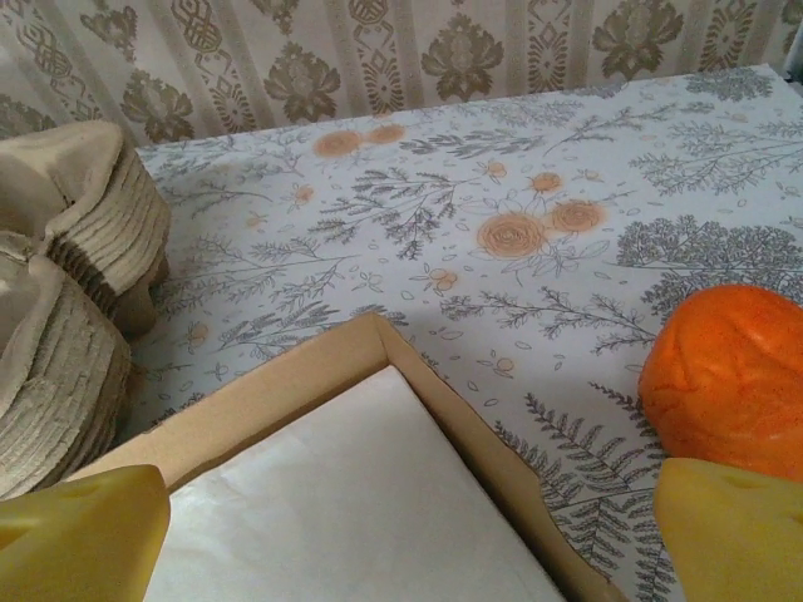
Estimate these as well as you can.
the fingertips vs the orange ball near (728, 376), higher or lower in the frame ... lower
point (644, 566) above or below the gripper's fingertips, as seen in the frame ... below
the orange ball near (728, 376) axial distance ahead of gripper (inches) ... 2.6
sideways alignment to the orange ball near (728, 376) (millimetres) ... right: 107
